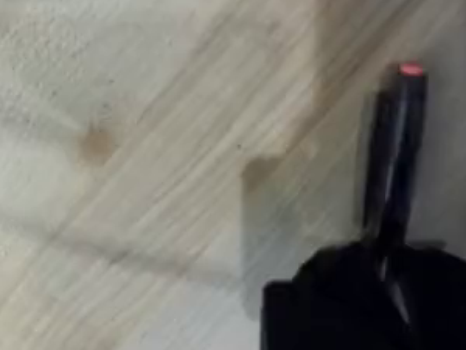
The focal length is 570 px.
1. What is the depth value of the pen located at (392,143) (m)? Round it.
0.19 m
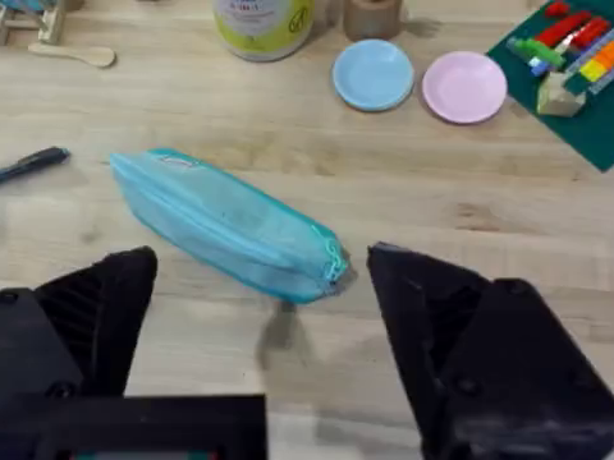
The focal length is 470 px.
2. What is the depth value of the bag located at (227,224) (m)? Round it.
0.37 m
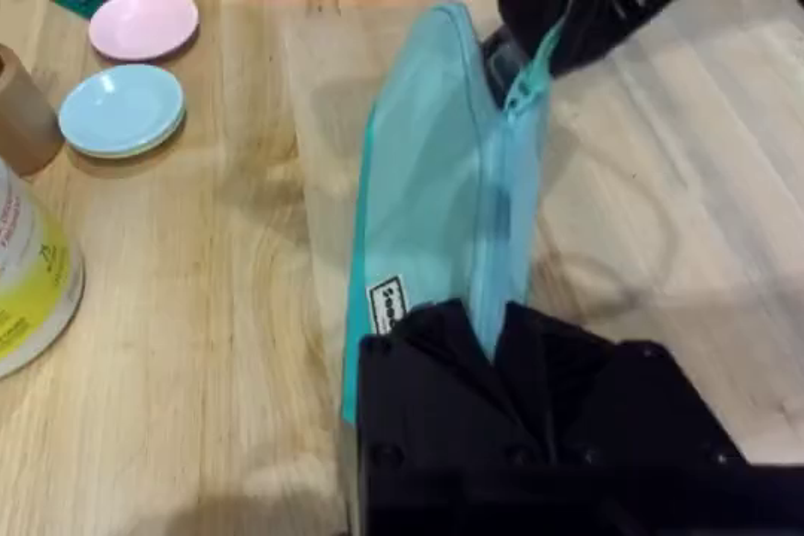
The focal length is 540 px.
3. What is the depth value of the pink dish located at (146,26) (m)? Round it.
0.40 m
